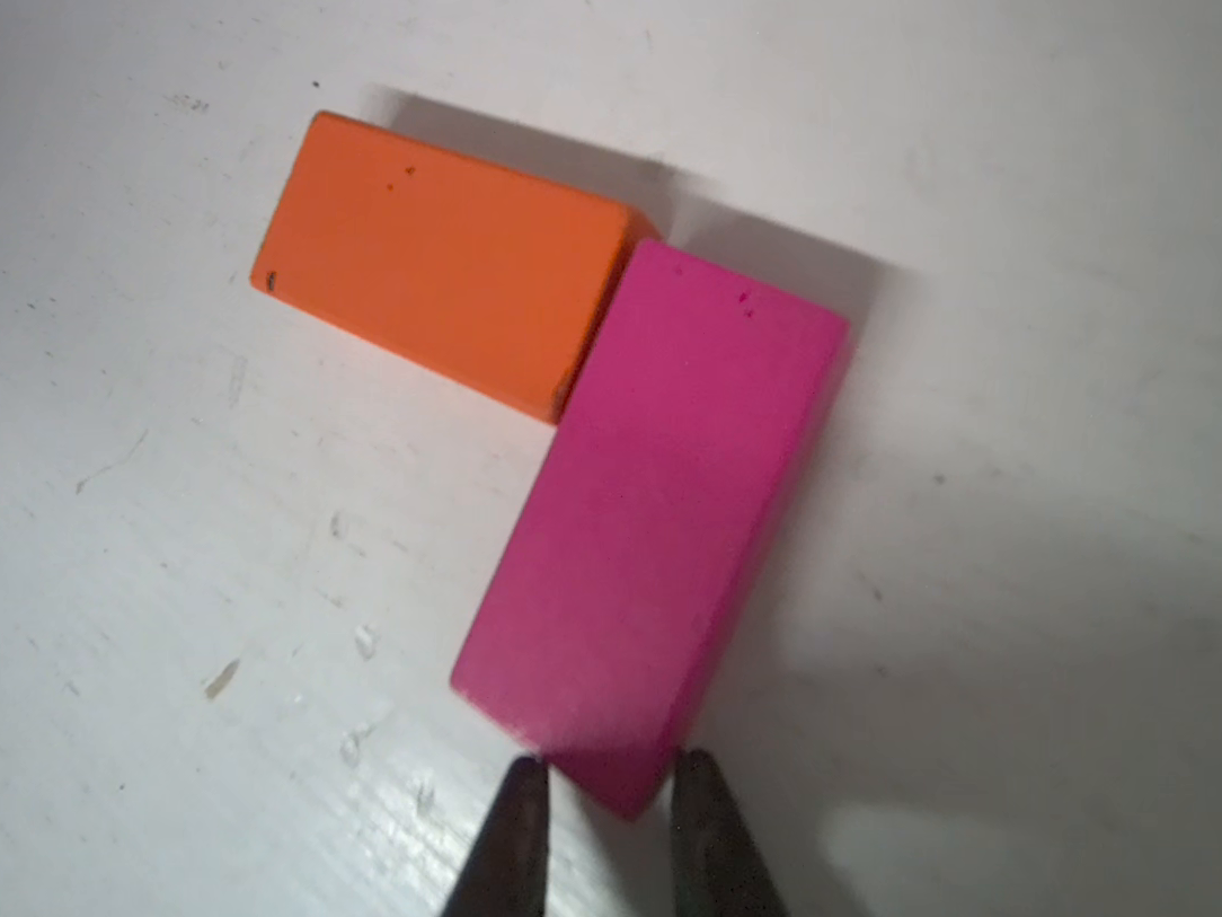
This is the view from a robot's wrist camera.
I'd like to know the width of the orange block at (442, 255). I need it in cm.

~2.9 centimetres.

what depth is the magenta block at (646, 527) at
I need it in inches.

~3.6 inches.

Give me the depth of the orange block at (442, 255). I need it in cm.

~10.8 centimetres.

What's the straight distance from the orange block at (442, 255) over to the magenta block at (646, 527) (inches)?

~1.8 inches.

